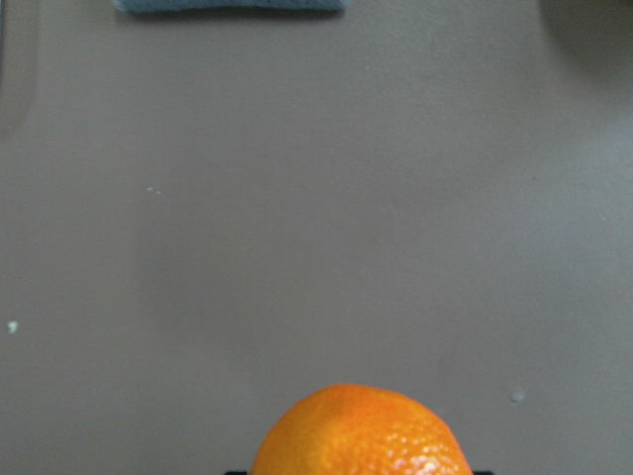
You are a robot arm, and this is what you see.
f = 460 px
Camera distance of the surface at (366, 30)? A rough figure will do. 233 mm
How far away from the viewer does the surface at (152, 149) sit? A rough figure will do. 238 mm
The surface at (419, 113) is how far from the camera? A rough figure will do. 227 mm
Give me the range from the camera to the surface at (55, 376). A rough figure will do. 232 mm
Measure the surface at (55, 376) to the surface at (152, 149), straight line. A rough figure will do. 126 mm
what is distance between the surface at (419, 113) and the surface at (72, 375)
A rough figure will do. 219 mm
